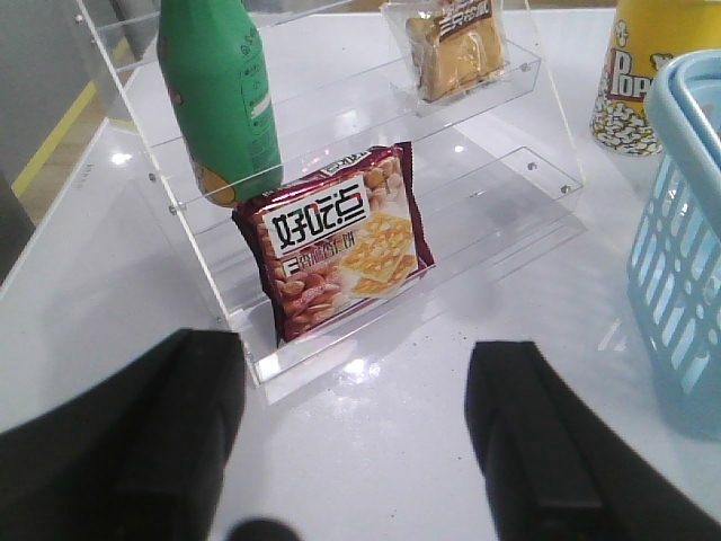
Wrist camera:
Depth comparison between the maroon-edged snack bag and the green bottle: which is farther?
the maroon-edged snack bag

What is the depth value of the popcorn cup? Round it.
50cm

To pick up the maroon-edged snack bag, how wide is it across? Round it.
14cm

